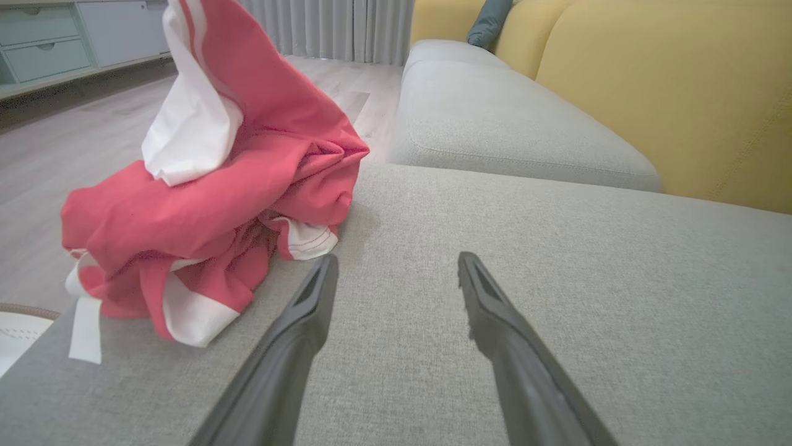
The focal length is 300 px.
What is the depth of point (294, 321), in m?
0.077
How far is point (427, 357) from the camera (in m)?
0.188
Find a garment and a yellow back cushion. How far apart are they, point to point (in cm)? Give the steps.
Garment: pixel (171, 243), depth: about 15.5 cm
Yellow back cushion: pixel (672, 67), depth: about 65.0 cm
Gap across the image: about 83.8 cm
Depth gap = 65.0 - 15.5 = 49.5 cm
Distance = sqrt(gap across the image^2 + depth gap^2) = sqrt(83.8^2 + 49.5^2) = 97.3 cm
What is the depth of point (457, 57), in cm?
152.0
